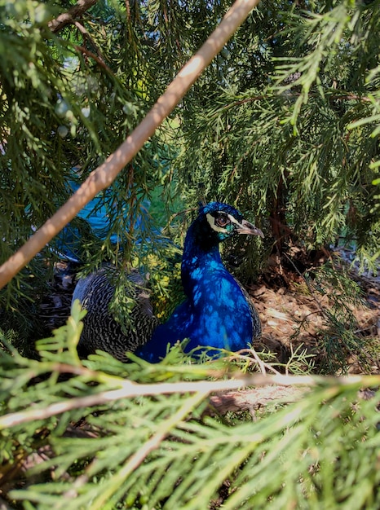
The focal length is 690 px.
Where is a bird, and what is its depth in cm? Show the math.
Position in the image: (198, 310)
Edge pixels: (81, 353), (262, 235)
Apparent size = sqrt((262 - 81)**2 + (353 - 235)**2) = 216 px
Physical size ~ 37.0 cm
Depth = focal length * physical size / apparent size = 690 * 37.0 / 216 = 118.2 cm
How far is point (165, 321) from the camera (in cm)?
121.4
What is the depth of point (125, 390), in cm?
61.1
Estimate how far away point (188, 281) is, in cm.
119.0
